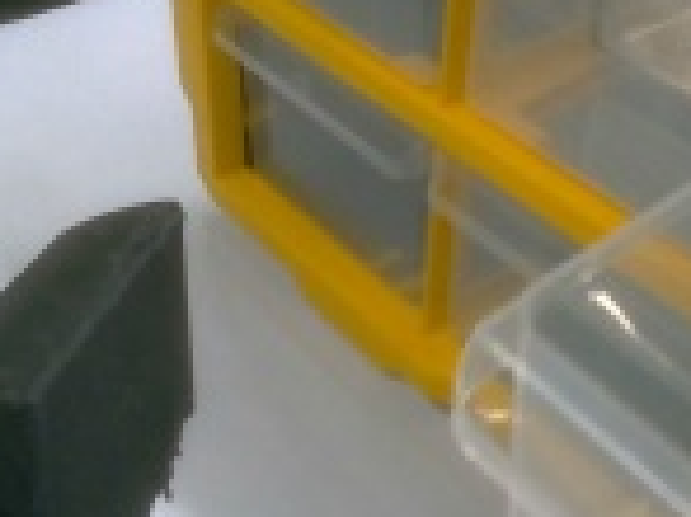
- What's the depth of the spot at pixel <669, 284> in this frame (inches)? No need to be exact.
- The spot at pixel <669, 284> sits about 6in away.
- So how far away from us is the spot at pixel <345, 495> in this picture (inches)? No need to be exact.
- Looks like 13in.
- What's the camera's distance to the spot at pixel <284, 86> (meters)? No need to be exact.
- 0.35m, roughly.
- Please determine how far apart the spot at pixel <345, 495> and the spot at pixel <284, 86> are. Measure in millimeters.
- roughly 139mm
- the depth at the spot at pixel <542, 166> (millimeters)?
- About 278mm.
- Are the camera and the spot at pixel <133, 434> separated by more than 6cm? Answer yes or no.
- yes
